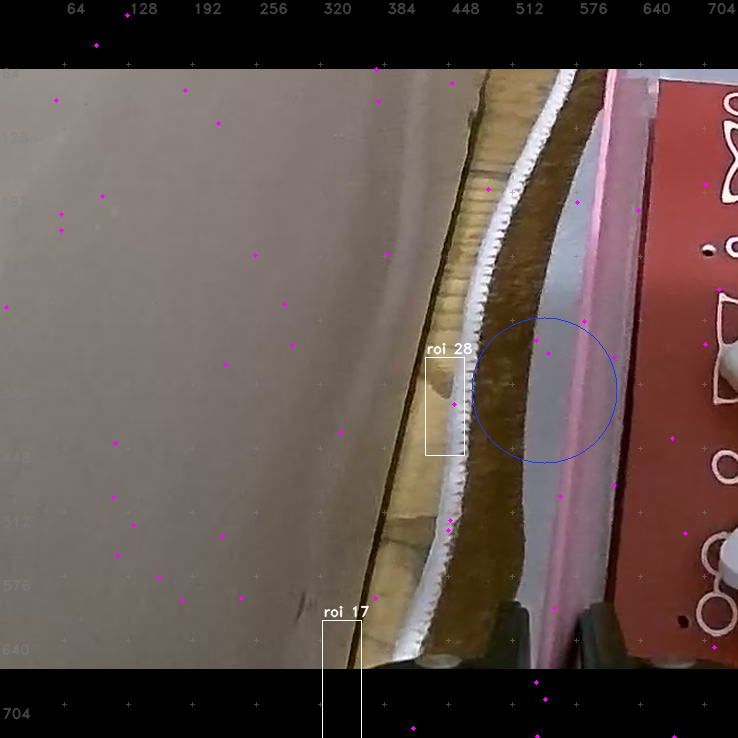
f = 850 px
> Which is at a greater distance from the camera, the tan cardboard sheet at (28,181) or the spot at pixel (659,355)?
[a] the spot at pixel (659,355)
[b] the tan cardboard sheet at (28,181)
a
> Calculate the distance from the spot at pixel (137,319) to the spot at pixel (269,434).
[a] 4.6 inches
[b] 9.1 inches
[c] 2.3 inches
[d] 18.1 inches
c
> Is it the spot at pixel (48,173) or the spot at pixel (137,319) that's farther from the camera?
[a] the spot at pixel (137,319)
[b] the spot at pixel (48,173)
a
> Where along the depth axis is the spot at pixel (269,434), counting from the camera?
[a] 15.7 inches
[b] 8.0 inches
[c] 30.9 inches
b
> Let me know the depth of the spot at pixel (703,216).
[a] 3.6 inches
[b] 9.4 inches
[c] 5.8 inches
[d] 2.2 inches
b
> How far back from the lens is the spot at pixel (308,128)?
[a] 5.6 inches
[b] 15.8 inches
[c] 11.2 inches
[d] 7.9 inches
d
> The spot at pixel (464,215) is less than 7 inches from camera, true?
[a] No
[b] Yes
a
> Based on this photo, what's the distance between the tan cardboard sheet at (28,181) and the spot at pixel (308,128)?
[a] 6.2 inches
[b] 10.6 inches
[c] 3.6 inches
c
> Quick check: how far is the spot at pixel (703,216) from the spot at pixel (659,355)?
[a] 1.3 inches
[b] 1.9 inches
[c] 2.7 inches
b
